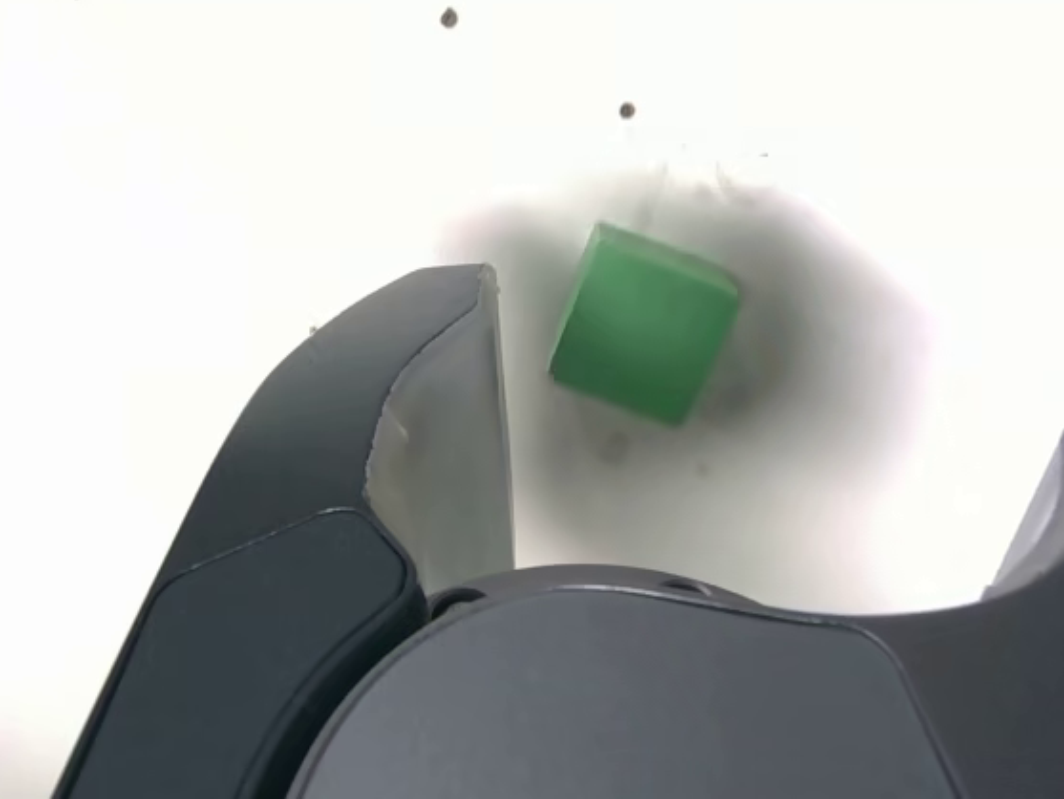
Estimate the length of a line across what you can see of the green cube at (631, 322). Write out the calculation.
Actual size ~ 4.1 cm
Opposite edges: (573, 300), (716, 354)
Apparent size = sqrt((716 - 573)**2 + (354 - 300)**2) = 153 px
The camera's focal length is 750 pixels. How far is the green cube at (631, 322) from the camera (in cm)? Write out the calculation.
Distance from the camera = focal length * actual size / apparent size = 750 * 4.1 / 153 = 20.1 cm
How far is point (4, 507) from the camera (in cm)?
29.3
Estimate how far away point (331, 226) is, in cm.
24.1
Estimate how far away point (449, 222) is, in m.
0.23
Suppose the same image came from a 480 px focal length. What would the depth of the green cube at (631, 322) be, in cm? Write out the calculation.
Distance from the camera = focal length * actual size / apparent size = 480 * 4.1 / 153 = 12.9 cm
